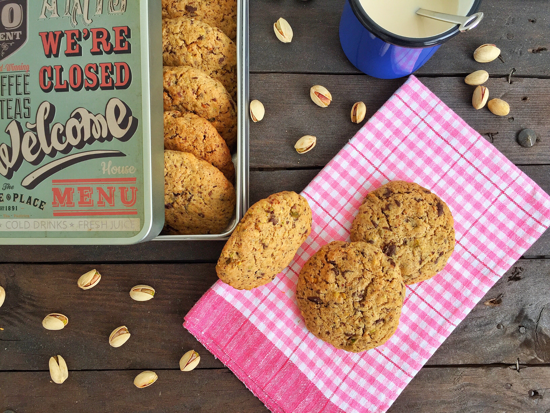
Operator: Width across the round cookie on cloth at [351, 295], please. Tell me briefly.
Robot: The real width of the round cookie on cloth at [351, 295] is roughly 7.9 cm.
